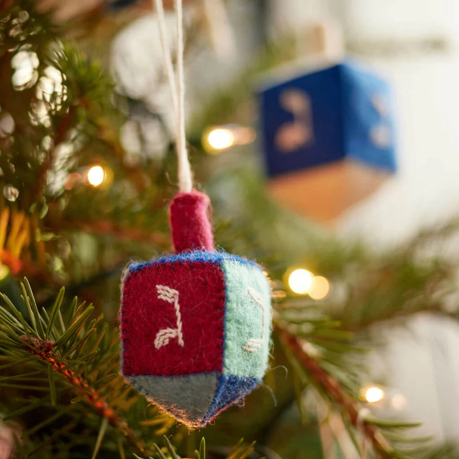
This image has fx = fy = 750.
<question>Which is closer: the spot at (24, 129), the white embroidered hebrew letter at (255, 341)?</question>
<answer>The white embroidered hebrew letter at (255, 341).</answer>
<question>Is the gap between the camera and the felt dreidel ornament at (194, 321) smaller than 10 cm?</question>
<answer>No.</answer>
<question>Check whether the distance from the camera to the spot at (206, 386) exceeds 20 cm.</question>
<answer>Yes.</answer>
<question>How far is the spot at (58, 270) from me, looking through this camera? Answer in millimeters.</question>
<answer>388 mm.</answer>
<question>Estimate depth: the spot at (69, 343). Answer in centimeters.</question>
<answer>27.7 cm.</answer>
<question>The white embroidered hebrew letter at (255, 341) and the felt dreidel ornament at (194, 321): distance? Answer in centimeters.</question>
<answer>2.8 cm.</answer>
